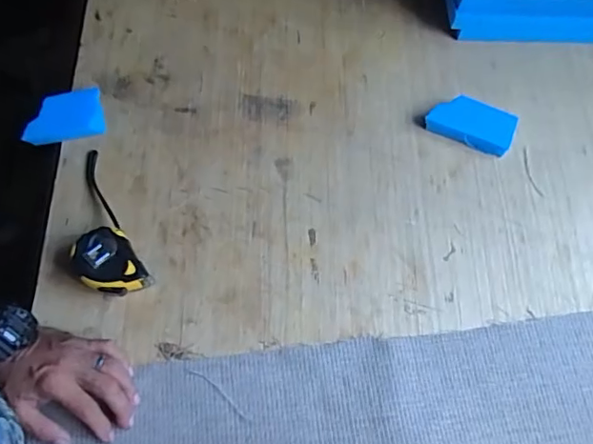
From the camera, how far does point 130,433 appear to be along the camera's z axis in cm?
56.7

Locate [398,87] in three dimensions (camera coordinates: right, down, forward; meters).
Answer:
(0.145, -0.193, 0.763)

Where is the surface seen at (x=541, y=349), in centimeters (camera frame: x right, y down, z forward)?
(28.6, 14.9, 62.3)

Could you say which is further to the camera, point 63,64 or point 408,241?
point 63,64

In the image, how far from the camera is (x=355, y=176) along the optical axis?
708 mm

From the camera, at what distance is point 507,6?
2.419ft

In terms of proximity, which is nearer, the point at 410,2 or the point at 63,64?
the point at 410,2

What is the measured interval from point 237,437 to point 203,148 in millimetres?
365

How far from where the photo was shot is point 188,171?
2.275ft

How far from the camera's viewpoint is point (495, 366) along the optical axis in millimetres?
614

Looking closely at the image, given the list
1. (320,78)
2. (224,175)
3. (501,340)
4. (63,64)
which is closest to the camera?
(501,340)

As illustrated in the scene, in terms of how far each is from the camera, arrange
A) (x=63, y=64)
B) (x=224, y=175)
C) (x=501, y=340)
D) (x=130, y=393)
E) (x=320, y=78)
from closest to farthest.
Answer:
(x=130, y=393) < (x=501, y=340) < (x=224, y=175) < (x=320, y=78) < (x=63, y=64)

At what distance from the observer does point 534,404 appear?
0.599 metres

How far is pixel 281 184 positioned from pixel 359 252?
0.134 meters

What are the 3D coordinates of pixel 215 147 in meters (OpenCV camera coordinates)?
(-0.108, -0.101, 0.718)

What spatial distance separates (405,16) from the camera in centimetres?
82.2

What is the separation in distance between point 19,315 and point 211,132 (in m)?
0.328

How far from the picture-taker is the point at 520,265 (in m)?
0.663

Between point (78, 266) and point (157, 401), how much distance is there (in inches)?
6.89

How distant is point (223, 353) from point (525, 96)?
54.9 cm

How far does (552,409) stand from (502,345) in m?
0.084

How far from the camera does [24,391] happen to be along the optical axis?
533mm

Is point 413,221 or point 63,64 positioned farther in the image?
point 63,64
